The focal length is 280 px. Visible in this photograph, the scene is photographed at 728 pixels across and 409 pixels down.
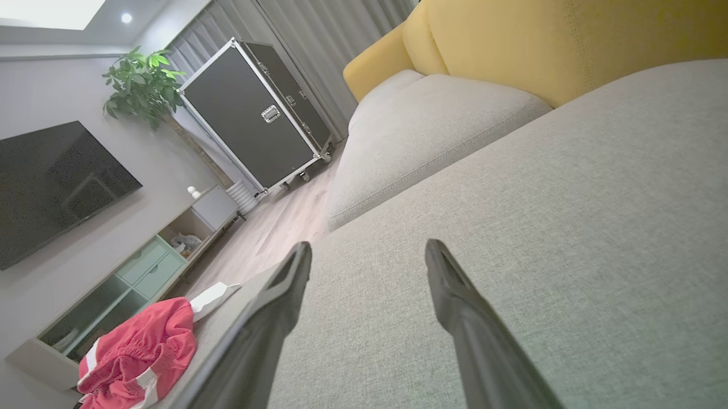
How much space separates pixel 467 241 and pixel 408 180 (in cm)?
37.3

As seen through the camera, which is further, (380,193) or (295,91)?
(295,91)

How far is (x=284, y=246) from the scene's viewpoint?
177.4 cm

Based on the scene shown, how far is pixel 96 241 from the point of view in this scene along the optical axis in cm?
208.8

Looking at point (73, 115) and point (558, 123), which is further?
point (73, 115)

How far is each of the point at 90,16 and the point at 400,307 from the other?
386.2 centimetres

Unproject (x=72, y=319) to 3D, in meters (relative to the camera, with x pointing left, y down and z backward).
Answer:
(1.864, 0.591, -1.701)

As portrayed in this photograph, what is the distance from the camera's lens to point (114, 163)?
2378 mm

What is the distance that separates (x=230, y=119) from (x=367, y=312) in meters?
2.802

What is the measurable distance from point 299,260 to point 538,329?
0.157 metres

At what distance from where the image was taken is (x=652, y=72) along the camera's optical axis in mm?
339

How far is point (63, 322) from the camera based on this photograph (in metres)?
1.644

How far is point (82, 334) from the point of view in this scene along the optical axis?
1.544 meters

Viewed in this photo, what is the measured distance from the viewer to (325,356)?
0.816 feet

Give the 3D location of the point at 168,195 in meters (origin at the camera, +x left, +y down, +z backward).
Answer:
(2.007, -0.330, -2.838)

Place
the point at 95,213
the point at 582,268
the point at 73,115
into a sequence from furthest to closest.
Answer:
the point at 73,115 > the point at 95,213 > the point at 582,268

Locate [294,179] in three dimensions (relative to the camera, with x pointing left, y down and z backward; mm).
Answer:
(811, -561, -3272)

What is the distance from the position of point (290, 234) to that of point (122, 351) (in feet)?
4.943

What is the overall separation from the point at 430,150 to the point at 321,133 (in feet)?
8.710

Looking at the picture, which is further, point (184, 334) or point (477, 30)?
point (477, 30)

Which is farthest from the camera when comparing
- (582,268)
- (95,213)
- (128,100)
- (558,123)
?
(128,100)

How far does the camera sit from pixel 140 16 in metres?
2.909

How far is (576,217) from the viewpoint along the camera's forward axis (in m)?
0.213
